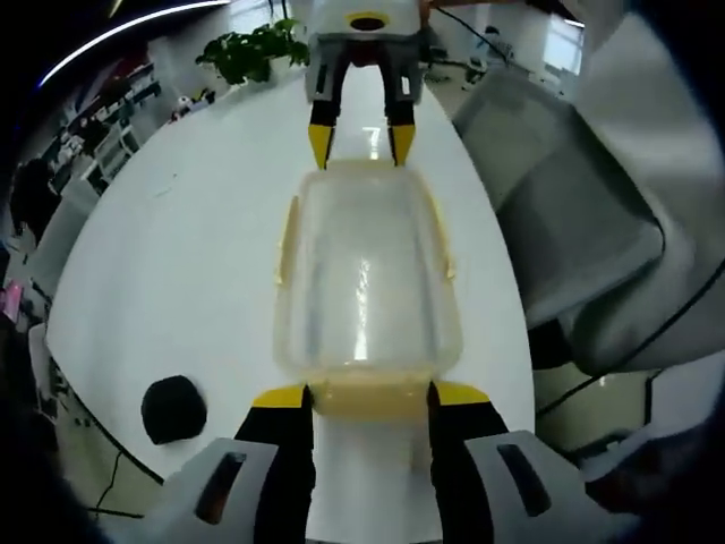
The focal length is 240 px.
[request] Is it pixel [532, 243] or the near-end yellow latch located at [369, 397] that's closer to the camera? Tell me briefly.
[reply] The near-end yellow latch located at [369, 397].
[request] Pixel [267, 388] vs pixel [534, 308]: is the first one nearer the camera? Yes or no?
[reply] Yes
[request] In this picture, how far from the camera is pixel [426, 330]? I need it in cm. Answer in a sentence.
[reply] Its depth is about 20.2 cm.
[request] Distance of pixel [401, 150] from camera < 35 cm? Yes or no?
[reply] Yes
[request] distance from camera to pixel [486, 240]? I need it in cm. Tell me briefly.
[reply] About 25.9 cm from the camera.
